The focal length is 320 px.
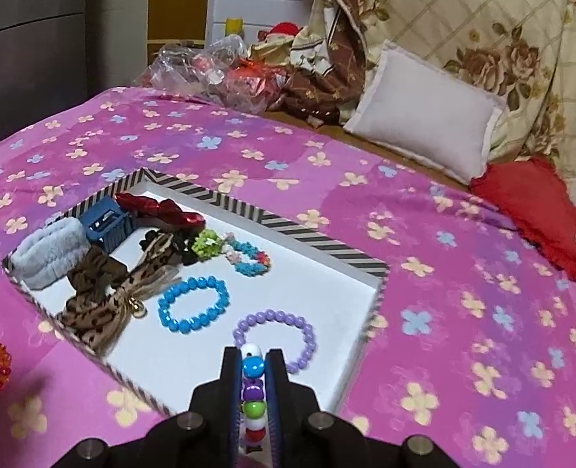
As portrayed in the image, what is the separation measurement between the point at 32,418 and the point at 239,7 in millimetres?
1337

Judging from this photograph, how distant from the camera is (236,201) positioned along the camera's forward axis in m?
0.356

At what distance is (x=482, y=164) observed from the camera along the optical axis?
0.757 metres

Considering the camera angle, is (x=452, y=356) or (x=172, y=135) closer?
(x=452, y=356)

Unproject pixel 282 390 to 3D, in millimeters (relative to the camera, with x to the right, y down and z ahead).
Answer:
(-1, 45, 85)

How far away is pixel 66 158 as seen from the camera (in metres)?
0.474

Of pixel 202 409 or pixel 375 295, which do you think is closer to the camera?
pixel 202 409

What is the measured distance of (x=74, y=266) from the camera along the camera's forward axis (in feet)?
0.873

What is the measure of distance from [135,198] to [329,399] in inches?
10.90

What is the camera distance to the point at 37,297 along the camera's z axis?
0.786 ft

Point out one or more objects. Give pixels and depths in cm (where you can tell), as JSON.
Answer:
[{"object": "blue bead bracelet", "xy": [192, 304]}, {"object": "purple bead bracelet", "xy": [277, 338]}, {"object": "striped-rim white tray", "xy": [306, 292], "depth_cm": 31.2}, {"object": "flower bracelet", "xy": [249, 257]}]

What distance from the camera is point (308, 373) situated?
24.1 centimetres

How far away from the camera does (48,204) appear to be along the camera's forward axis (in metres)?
0.361

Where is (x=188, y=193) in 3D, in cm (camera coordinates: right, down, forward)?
(-12.0, -5.1, 37.9)

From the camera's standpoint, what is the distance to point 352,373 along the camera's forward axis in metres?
0.219

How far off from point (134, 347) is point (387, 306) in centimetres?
24.6

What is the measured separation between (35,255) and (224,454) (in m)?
0.284

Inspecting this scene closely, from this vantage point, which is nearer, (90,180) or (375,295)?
(375,295)
